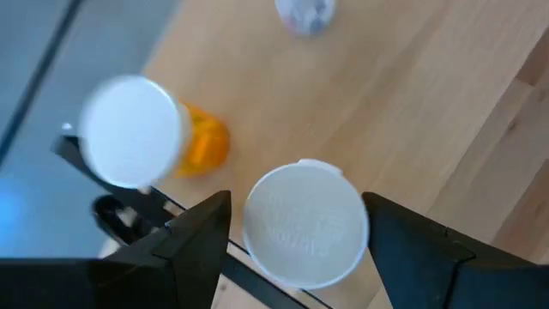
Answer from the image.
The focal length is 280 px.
**If the robot picked up the white-capped vial and carried it over to the orange bottle, would it move up or down in the image?**
up

**How should the gripper move sideways to get away from the orange bottle: to the left or to the right?**
right

**Pretend the robot grabs the orange bottle and brings it to the white-capped vial. Does the gripper carry it left or right in the frame?**
right

